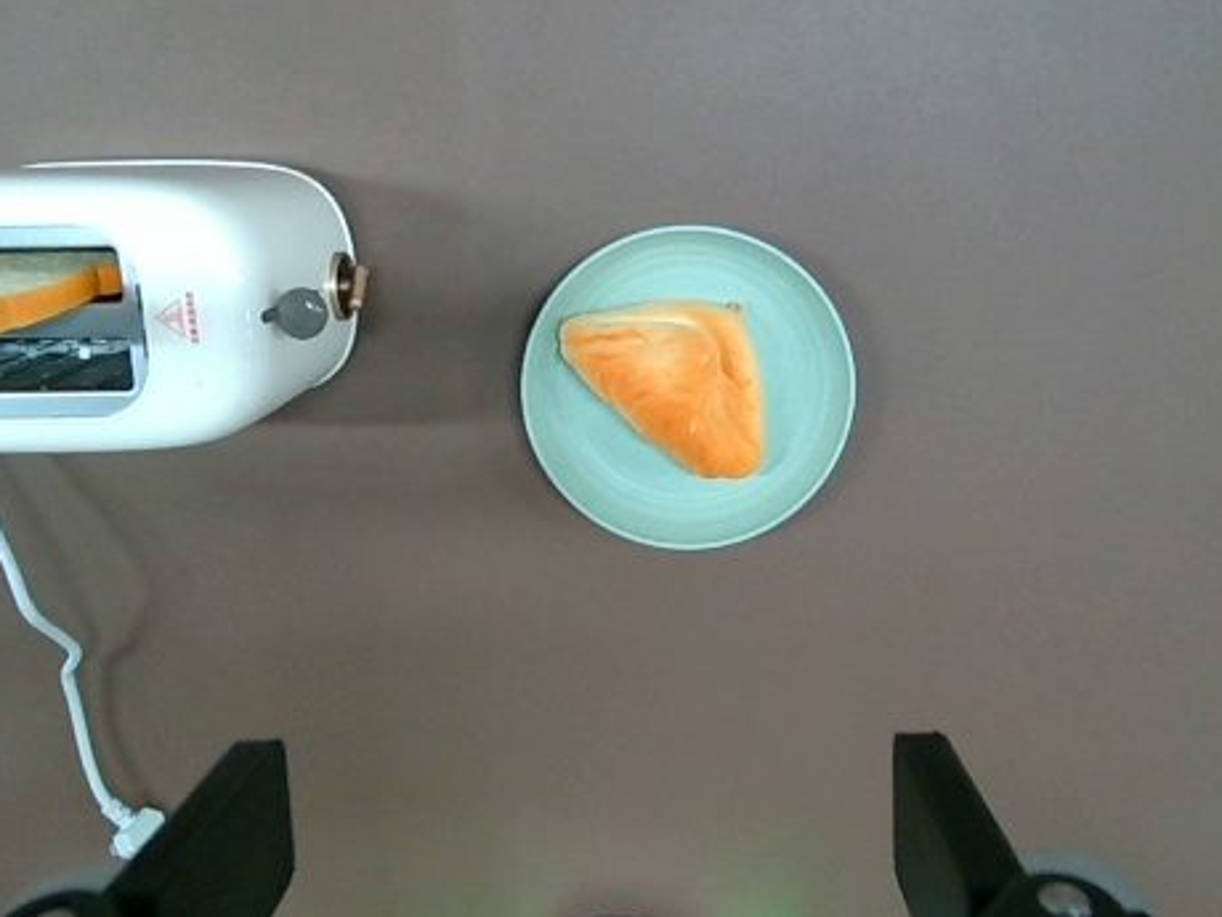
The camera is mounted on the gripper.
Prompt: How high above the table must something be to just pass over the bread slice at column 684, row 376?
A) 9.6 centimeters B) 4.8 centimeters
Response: B

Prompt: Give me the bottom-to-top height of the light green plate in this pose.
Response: 1.9 centimeters

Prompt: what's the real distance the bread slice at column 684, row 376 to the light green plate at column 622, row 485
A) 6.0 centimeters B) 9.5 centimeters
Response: B

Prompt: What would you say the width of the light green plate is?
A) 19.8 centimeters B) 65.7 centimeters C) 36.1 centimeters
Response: A

